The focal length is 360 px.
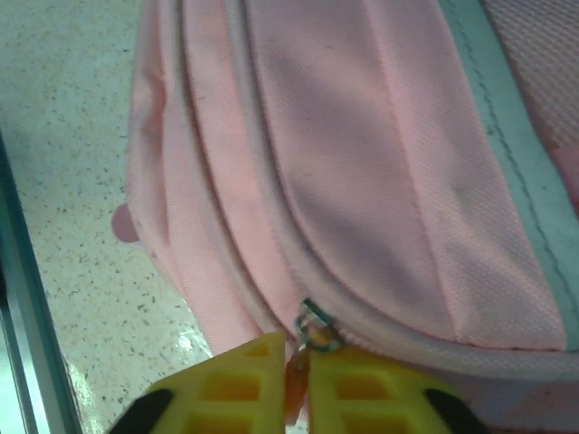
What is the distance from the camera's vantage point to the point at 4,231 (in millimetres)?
280

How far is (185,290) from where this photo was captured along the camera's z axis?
0.128 meters

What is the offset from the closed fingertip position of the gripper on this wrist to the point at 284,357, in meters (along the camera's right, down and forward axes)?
(-0.003, -0.005, -0.016)

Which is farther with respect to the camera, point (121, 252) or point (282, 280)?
point (121, 252)

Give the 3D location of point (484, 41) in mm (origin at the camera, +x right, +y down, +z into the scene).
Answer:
(43, -40, 77)

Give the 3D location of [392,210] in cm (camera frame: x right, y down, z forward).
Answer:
(2.3, -0.2, 8.2)

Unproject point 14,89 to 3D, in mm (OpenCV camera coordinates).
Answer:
(-250, -119, 316)

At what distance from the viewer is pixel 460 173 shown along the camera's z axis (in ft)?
0.245

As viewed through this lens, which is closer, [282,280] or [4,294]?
[282,280]

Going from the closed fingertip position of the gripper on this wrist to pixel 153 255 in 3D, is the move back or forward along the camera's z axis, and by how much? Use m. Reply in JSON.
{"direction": "forward", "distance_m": 0.047}

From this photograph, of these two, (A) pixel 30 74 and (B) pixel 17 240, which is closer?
(B) pixel 17 240

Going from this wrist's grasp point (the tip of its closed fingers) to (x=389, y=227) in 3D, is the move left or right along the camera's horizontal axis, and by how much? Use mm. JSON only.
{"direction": "right", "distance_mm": 21}

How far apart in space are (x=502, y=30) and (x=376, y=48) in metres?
0.027

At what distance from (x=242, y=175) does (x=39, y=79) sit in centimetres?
31.6

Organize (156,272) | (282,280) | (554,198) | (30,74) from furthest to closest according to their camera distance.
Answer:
(30,74) > (156,272) > (282,280) > (554,198)

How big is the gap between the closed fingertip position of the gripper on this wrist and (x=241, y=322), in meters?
0.027

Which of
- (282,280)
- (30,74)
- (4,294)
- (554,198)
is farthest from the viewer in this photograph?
(30,74)

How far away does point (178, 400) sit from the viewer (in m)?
0.061

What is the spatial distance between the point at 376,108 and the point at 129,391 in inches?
8.89

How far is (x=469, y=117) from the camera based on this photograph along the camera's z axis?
0.247ft

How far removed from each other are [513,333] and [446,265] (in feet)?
0.058

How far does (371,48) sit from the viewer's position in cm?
8.6

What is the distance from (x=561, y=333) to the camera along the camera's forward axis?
0.066 m

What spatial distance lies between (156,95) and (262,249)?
0.095 m

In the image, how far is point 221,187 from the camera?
0.107m

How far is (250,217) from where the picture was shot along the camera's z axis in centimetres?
10.1

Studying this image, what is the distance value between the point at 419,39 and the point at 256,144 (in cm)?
4.5
